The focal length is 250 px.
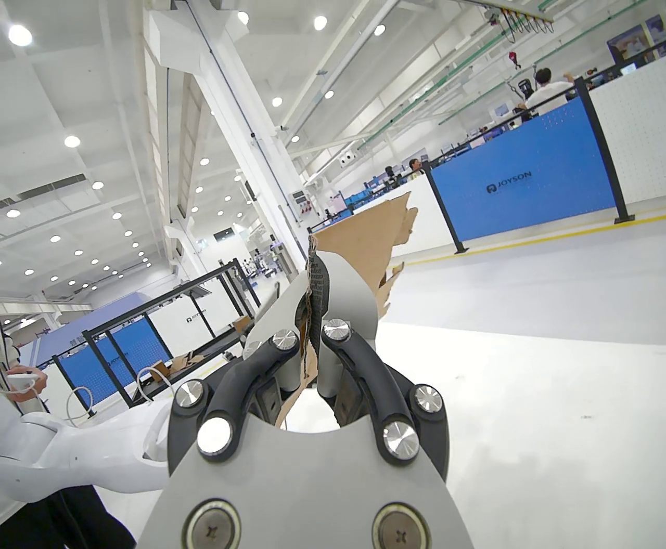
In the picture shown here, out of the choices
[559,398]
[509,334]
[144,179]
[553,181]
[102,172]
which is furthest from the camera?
[144,179]

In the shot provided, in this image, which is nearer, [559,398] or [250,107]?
[559,398]

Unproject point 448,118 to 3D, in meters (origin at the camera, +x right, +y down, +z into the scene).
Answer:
(2.278, -2.504, 4.196)

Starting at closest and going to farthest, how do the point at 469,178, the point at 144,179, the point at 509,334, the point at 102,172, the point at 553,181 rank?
the point at 509,334 → the point at 553,181 → the point at 469,178 → the point at 102,172 → the point at 144,179

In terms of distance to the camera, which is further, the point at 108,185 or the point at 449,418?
the point at 108,185

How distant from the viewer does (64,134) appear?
2.83m

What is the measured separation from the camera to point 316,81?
412.4 centimetres

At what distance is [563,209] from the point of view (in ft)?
6.73

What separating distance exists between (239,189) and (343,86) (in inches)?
112.78

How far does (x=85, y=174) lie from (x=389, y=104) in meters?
5.32

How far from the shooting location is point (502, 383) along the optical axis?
1.200 feet

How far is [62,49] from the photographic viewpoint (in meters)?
2.04

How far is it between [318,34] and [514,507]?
5027 mm

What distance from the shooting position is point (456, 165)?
253.3 centimetres

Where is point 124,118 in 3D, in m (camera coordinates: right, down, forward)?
(-2.492, -1.872, 3.170)

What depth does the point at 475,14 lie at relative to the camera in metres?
3.42

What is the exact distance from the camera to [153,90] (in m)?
2.70

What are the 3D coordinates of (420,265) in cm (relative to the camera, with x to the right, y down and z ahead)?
(131.2, 3.0, 320.9)

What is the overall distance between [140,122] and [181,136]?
2.056 feet

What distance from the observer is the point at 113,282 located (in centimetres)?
539.1

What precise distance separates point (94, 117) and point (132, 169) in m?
1.27

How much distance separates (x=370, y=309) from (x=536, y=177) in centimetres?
288.2

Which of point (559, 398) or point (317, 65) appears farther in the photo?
point (317, 65)
